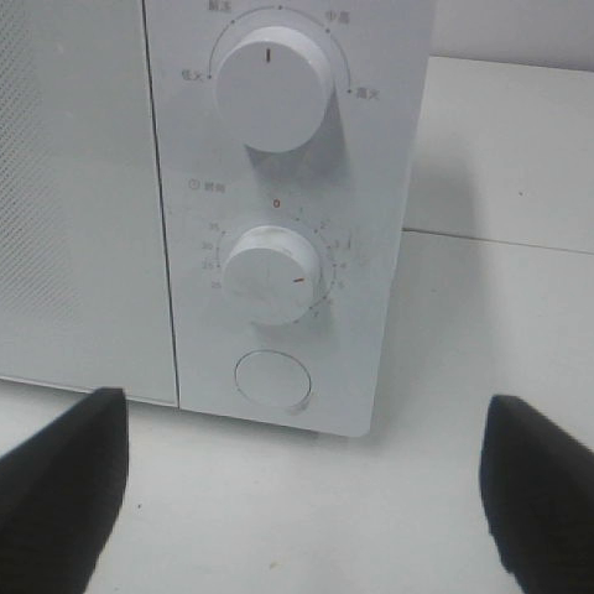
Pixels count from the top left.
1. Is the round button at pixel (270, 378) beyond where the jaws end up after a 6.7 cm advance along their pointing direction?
Yes.
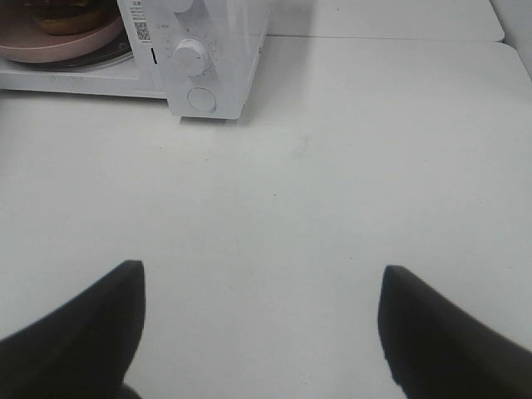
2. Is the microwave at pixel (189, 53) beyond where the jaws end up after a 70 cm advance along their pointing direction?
No.
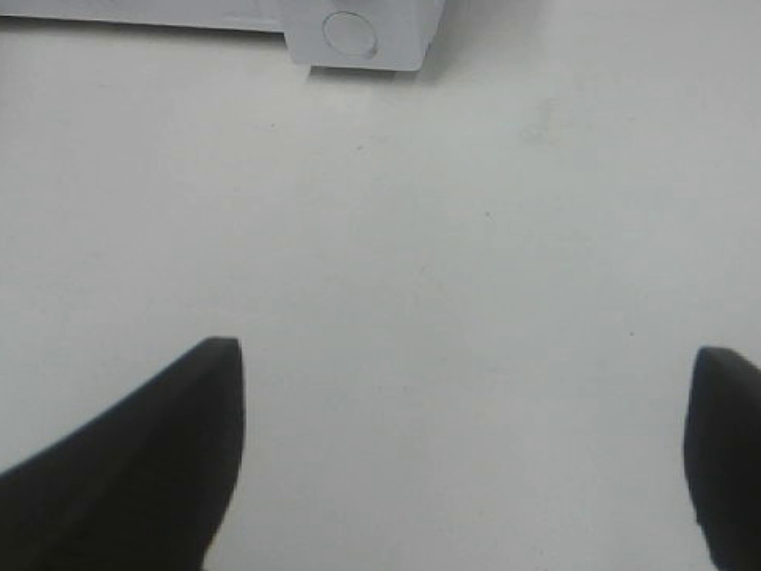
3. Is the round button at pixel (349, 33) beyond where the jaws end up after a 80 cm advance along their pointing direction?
No.
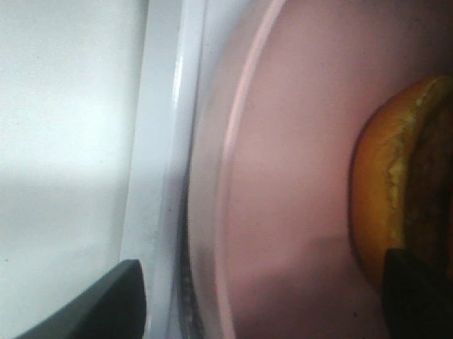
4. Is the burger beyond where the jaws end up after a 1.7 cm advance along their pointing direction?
Yes.
